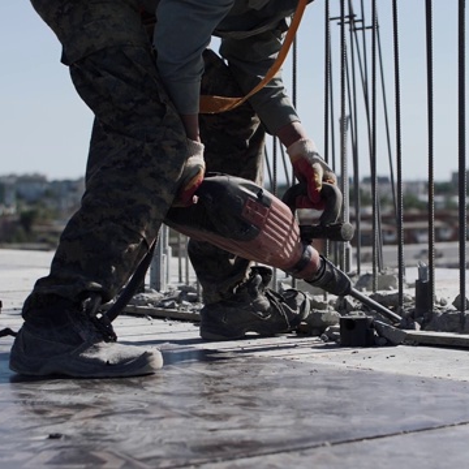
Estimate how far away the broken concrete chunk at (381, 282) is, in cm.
564.5
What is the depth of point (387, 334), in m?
3.711
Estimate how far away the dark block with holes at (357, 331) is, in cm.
369.9
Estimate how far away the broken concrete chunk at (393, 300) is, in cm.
461.3
